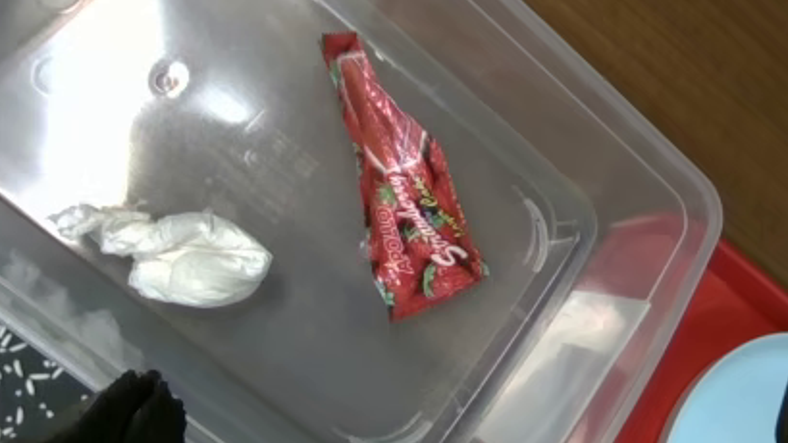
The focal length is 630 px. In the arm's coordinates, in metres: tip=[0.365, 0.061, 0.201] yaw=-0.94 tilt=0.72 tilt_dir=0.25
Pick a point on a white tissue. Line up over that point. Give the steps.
White tissue: at (199, 260)
Spot straight below the gripper: (337, 342)
Gap right in the image ≈ -0.059 m
Gap up in the image ≈ 0.033 m
Image right, in the arm's axes = (cos(yaw), sin(yaw)) = (cos(-0.94), sin(-0.94)) = (0.590, -0.808)
Image up, in the arm's axes = (-sin(yaw), cos(yaw)) = (0.808, 0.590)
Move = gap right * image right + gap up * image up = -0.059 * (0.590, -0.808) + 0.033 * (0.808, 0.590) = (-0.008, 0.067) m
Goal = tip + move = (0.365, 0.061) + (-0.008, 0.067) = (0.357, 0.128) m
Distance to move = sqrt((-0.008)^2 + 0.067^2) = 0.067 m
Lined up already (within 0.02 m)? 0.067 >= 0.02, so no
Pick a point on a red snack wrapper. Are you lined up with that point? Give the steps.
Red snack wrapper: at (426, 259)
Spot straight below the gripper: (337, 342)
Gap right in the image ≈ 0.038 m
Gap up in the image ≈ 0.038 m
Image right, in the arm's axes = (cos(yaw), sin(yaw)) = (cos(-0.94), sin(-0.94)) = (0.590, -0.808)
Image up, in the arm's axes = (-sin(yaw), cos(yaw)) = (0.808, 0.590)
Move = gap right * image right + gap up * image up = 0.038 * (0.590, -0.808) + 0.038 * (0.808, 0.590) = (0.053, -0.008) m
Goal = tip + move = (0.365, 0.061) + (0.053, -0.008) = (0.418, 0.053) m
Distance to move = sqrt(0.053^2 + (-0.008)^2) = 0.054 m
Lined up (within 0.02 m)? 0.054 >= 0.02, so no
